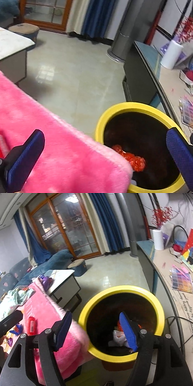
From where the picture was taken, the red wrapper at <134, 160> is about 450 millimeters away.
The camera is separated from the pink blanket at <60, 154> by 208 millimeters.
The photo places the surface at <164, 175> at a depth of 365 millimeters.
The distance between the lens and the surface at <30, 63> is 1296 millimeters.
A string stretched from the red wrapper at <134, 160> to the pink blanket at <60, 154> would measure 325 millimeters.
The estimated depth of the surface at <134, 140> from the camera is 494 millimeters.
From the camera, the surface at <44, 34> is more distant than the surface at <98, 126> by 1521 millimeters.
